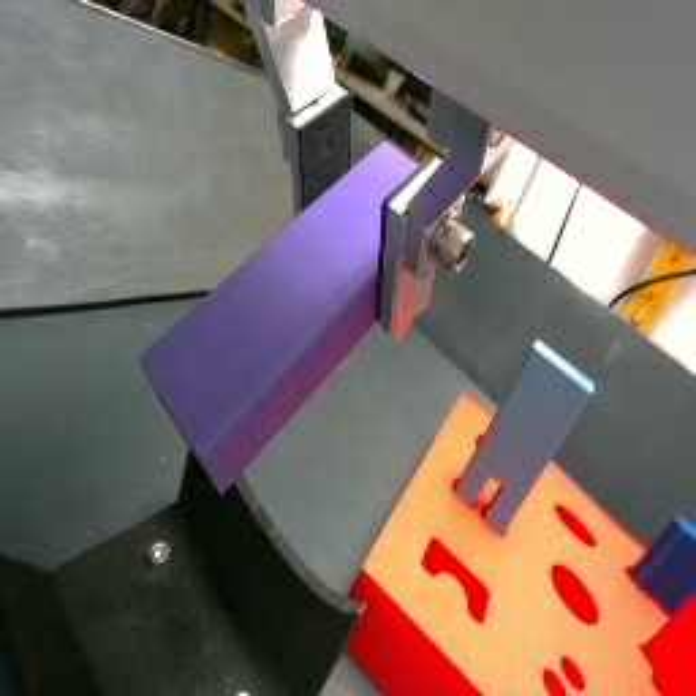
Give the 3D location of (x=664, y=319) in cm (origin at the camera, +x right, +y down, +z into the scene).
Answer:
(41.3, -2.7, 53.5)

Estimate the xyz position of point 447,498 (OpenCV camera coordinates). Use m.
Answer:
(0.076, 0.081, 0.303)

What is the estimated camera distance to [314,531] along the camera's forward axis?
11.85 inches

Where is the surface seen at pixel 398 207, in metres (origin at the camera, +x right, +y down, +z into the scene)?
(0.015, -0.026, 0.107)

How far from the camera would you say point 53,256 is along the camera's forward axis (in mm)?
331

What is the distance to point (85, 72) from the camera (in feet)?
1.215

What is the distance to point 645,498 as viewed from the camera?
47.2 cm

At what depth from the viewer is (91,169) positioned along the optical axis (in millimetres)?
362

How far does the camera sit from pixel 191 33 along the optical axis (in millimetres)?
1658

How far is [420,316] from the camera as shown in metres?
0.617

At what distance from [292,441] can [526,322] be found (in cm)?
34.7

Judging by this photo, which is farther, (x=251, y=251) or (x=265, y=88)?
(x=265, y=88)

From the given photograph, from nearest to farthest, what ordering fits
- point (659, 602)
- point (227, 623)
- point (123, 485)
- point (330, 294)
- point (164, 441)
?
point (330, 294) < point (227, 623) < point (123, 485) < point (164, 441) < point (659, 602)

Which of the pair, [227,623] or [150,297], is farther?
[150,297]

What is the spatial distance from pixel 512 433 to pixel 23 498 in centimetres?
29.5

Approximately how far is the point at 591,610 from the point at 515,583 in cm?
7.1

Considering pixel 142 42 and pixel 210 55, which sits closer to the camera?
pixel 142 42

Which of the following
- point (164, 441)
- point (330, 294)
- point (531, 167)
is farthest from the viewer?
point (531, 167)

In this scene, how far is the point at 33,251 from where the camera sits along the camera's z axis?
321mm

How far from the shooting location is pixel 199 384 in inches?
4.16

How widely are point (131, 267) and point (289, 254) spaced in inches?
12.11

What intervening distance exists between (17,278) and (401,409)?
0.349 m

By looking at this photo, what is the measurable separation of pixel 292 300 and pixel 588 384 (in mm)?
221
